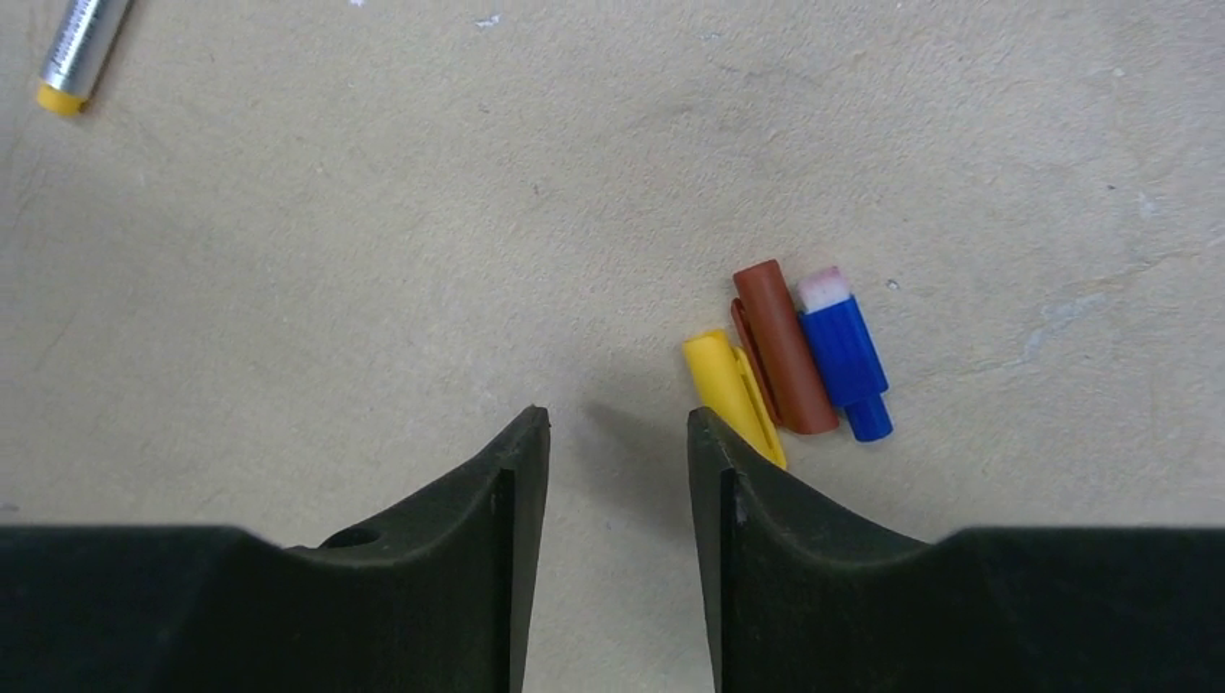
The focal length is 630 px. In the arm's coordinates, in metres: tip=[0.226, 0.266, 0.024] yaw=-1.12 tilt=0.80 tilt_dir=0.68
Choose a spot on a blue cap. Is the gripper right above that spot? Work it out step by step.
Blue cap: pixel (848, 361)
Where the gripper would land: (630, 409)
Error right in the picture ≈ 0.052 m
Error up in the picture ≈ 0.016 m
Picture right, in the arm's axes = (cos(yaw), sin(yaw)) = (cos(-1.12), sin(-1.12)) = (0.436, -0.900)
Picture up, in the arm's axes = (-sin(yaw), cos(yaw)) = (0.900, 0.436)
Move = error right × picture right + error up × picture up = 0.052 × (0.436, -0.900) + 0.016 × (0.900, 0.436) = (0.037, -0.040) m
Target = tip + move = (0.226, 0.266) + (0.037, -0.040) = (0.263, 0.226) m
Length of the move = √(0.037² + (-0.040)²) = 0.054 m
Lined up (within 0.02 m)? 0.054 ≥ 0.02, so no
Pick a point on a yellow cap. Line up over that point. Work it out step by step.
Yellow cap: pixel (723, 378)
Where the gripper would land: (630, 409)
Error right in the picture ≈ 0.024 m
Error up in the picture ≈ 0.011 m
Picture right, in the arm's axes = (cos(yaw), sin(yaw)) = (cos(-1.12), sin(-1.12)) = (0.436, -0.900)
Picture up, in the arm's axes = (-sin(yaw), cos(yaw)) = (0.900, 0.436)
Move = error right × picture right + error up × picture up = 0.024 × (0.436, -0.900) + 0.011 × (0.900, 0.436) = (0.020, -0.017) m
Target = tip + move = (0.226, 0.266) + (0.020, -0.017) = (0.246, 0.249) m
Length of the move = √(0.020² + (-0.017)²) = 0.026 m
Lined up to begin with (within 0.02 m)? 0.026 ≥ 0.02, so no
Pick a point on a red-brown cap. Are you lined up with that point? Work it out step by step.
Red-brown cap: pixel (785, 347)
Where the gripper would land: (630, 409)
Error right in the picture ≈ 0.038 m
Error up in the picture ≈ 0.018 m
Picture right, in the arm's axes = (cos(yaw), sin(yaw)) = (cos(-1.12), sin(-1.12)) = (0.436, -0.900)
Picture up, in the arm's axes = (-sin(yaw), cos(yaw)) = (0.900, 0.436)
Move = error right × picture right + error up × picture up = 0.038 × (0.436, -0.900) + 0.018 × (0.900, 0.436) = (0.033, -0.026) m
Target = tip + move = (0.226, 0.266) + (0.033, -0.026) = (0.259, 0.240) m
Length of the move = √(0.033² + (-0.026)²) = 0.042 m
Lined up (within 0.02 m)? 0.042 ≥ 0.02, so no
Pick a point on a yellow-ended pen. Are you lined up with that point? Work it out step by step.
Yellow-ended pen: pixel (84, 41)
Where the gripper would land: (630, 409)
Error right in the picture ≈ -0.153 m
Error up in the picture ≈ 0.101 m
Picture right, in the arm's axes = (cos(yaw), sin(yaw)) = (cos(-1.12), sin(-1.12)) = (0.436, -0.900)
Picture up, in the arm's axes = (-sin(yaw), cos(yaw)) = (0.900, 0.436)
Move = error right × picture right + error up × picture up = -0.153 × (0.436, -0.900) + 0.101 × (0.900, 0.436) = (0.024, 0.182) m
Target = tip + move = (0.226, 0.266) + (0.024, 0.182) = (0.250, 0.448) m
Length of the move = √(0.024² + 0.182²) = 0.184 m
Lined up (within 0.02 m)? 0.184 ≥ 0.02, so no
